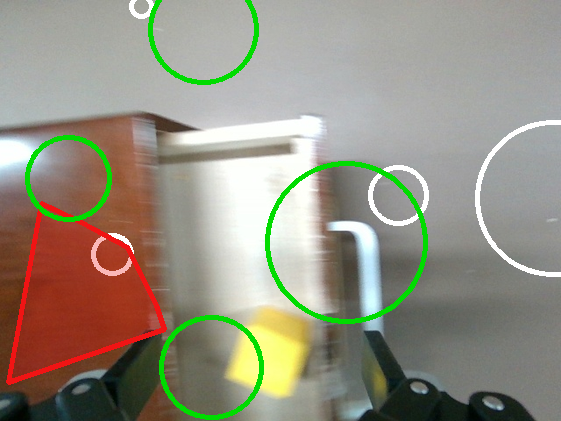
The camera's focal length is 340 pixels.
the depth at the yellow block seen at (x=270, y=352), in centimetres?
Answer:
approximately 26.1 centimetres
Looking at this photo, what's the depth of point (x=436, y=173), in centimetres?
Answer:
approximately 39.3 centimetres
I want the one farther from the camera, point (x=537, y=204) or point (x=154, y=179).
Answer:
point (x=537, y=204)
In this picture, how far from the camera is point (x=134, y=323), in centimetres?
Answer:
approximately 25.5 centimetres
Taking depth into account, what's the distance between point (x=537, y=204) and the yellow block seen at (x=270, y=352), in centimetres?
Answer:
approximately 33.6 centimetres
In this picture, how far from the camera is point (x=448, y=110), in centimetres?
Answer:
approximately 38.3 centimetres
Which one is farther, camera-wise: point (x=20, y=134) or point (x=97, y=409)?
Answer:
point (x=20, y=134)
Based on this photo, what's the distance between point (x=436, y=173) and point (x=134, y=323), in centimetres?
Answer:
approximately 34.7 centimetres
